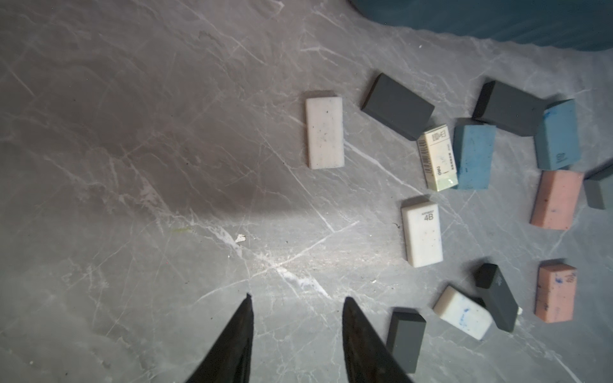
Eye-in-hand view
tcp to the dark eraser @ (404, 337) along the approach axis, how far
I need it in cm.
4.1 cm
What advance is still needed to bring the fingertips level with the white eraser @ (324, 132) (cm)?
8.3 cm
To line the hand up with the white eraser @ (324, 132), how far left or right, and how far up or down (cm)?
right by 1.6 cm, up by 5.4 cm
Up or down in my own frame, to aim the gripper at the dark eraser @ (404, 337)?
down
